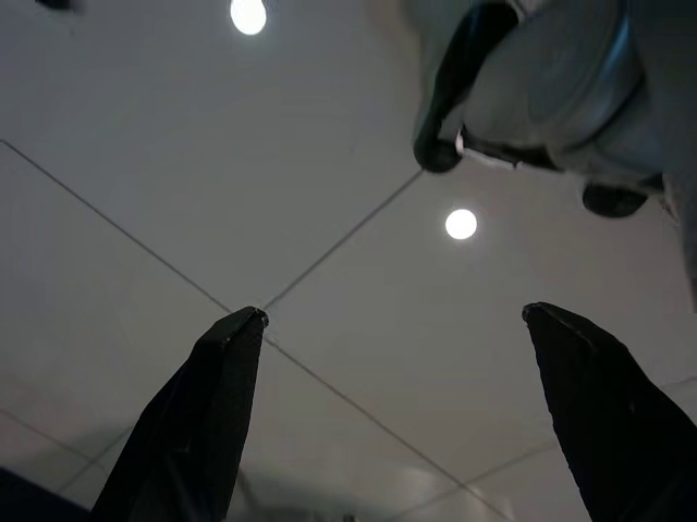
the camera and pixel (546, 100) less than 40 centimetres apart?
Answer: Yes
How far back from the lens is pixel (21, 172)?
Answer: 64.1 centimetres
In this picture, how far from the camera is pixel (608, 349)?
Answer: 8.2 centimetres
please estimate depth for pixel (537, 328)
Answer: 10.7 centimetres
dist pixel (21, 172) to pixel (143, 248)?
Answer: 19.8 centimetres
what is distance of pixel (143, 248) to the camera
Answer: 68.4 centimetres
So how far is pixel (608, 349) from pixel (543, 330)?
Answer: 2.2 centimetres
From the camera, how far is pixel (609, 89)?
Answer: 18.3 centimetres
